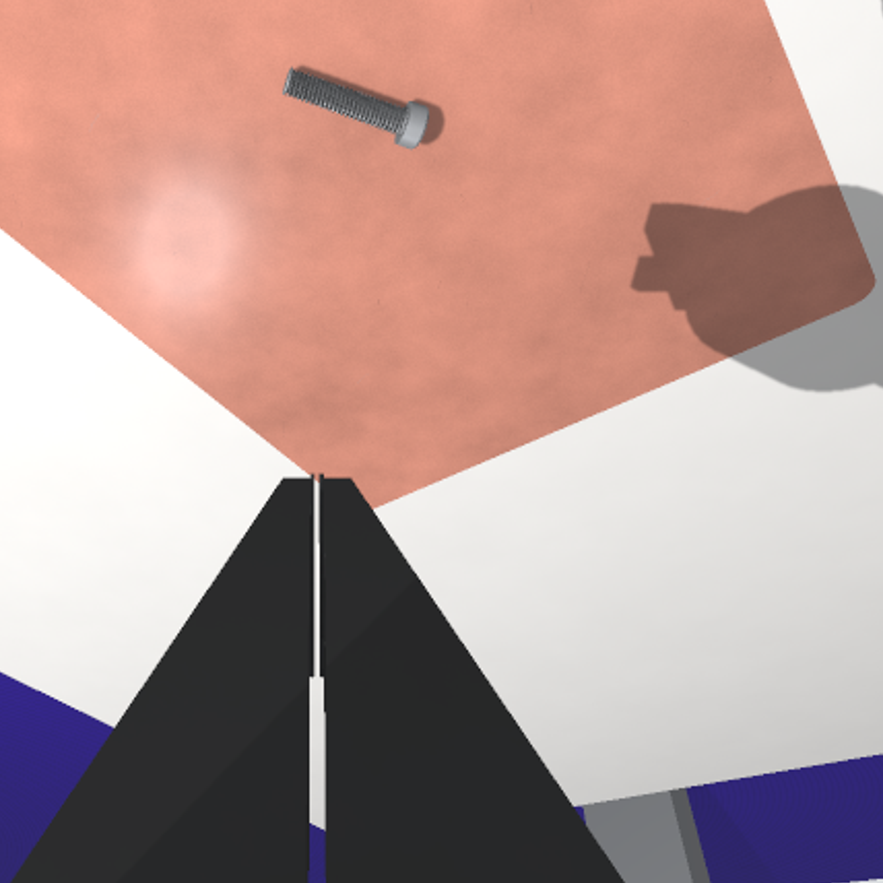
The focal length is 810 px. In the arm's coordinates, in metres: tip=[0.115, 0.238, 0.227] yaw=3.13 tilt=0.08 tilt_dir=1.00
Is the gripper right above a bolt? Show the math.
Bolt: at (362, 108)
Where the gripper would land: (341, 10)
Offset right in the image ≈ 0.007 m
Offset up in the image ≈ -0.028 m
Image right, in the arm's axes = (cos(yaw), sin(yaw)) = (cos(3.13), sin(3.13)) = (-1.000, 0.012)
Image up, in the arm's axes = (-sin(yaw), cos(yaw)) = (-0.012, -1.000)
Move = offset right * image right + offset up * image up = 0.007 * (-1.000, 0.012) + (-0.028) * (-0.012, -1.000) = (-0.007, 0.028) m
Goal = tip + move = (0.115, 0.238) + (-0.007, 0.028) = (0.108, 0.266) m
Length of the move = sqrt((-0.007)^2 + 0.028^2) = 0.029 m
Lined up (within 0.02 m)? 0.029 >= 0.02, so no
